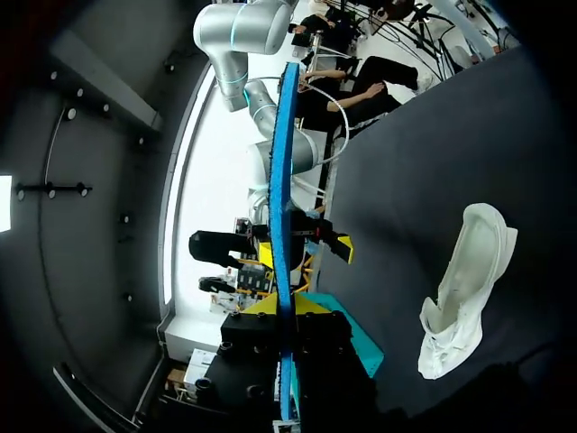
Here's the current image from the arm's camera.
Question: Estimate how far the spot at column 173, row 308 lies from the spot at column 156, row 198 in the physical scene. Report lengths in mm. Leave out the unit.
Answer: 2232

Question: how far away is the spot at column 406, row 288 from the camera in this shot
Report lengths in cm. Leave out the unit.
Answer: 35.3

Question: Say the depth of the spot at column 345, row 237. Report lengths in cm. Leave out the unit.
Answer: 25.0

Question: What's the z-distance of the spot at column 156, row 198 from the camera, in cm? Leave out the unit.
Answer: 255.4

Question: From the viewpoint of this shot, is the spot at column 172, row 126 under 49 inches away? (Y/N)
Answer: N

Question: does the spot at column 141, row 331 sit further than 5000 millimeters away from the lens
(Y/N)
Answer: N

